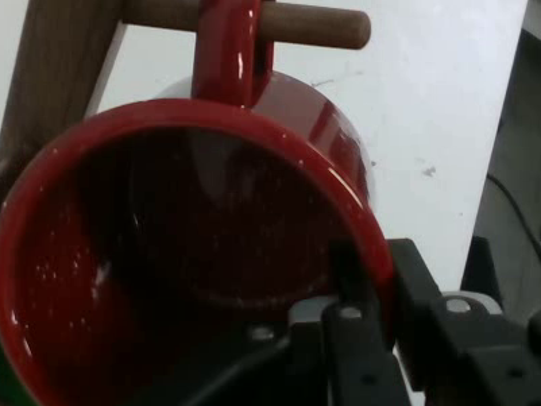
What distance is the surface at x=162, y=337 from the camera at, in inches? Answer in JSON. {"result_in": 9.2}
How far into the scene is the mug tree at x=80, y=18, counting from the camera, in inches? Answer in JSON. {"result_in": 8.2}
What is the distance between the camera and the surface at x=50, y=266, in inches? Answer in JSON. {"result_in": 8.1}
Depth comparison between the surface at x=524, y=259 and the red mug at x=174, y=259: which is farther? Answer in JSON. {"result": "surface at x=524, y=259"}
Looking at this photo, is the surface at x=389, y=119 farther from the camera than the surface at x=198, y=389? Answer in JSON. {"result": true}
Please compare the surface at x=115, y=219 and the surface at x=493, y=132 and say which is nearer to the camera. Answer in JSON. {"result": "surface at x=115, y=219"}
